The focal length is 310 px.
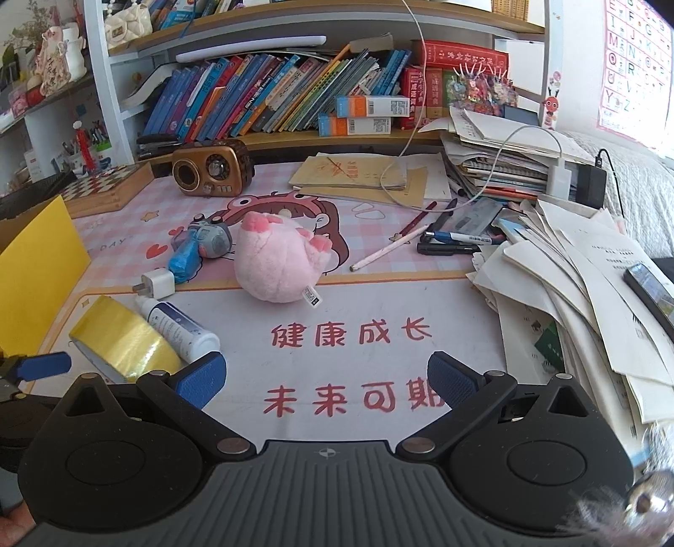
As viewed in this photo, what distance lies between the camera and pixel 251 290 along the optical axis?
10.73 inches

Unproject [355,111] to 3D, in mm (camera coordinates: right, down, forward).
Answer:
(58, -328, 550)

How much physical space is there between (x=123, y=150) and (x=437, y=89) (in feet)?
2.402

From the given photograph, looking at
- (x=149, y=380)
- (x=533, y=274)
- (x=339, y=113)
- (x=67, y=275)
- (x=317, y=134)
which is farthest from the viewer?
(x=317, y=134)

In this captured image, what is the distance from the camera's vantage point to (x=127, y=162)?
23.53 inches

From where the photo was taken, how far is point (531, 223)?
12.52 inches

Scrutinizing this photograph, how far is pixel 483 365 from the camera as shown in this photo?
0.233m

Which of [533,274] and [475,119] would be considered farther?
[475,119]

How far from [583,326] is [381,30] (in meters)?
0.716

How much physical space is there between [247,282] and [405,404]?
0.535 ft

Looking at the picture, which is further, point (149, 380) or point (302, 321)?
point (302, 321)

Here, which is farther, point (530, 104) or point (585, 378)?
point (530, 104)

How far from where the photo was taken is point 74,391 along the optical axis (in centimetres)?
6.4

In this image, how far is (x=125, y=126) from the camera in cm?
56.0

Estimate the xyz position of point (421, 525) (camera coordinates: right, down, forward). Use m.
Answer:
(0.015, 0.038, 0.036)

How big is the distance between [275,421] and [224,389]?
0.170 feet

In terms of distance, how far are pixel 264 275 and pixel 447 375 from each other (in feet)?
0.599

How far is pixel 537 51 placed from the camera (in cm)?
45.8

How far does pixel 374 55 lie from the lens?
55.3cm

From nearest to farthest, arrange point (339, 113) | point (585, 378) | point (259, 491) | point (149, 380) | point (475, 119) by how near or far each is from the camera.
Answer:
point (259, 491) → point (149, 380) → point (585, 378) → point (475, 119) → point (339, 113)

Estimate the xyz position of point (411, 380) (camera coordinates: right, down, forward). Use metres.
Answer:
(0.067, 0.079, 0.231)

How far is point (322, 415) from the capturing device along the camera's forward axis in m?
0.214

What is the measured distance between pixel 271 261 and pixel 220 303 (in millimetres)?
90
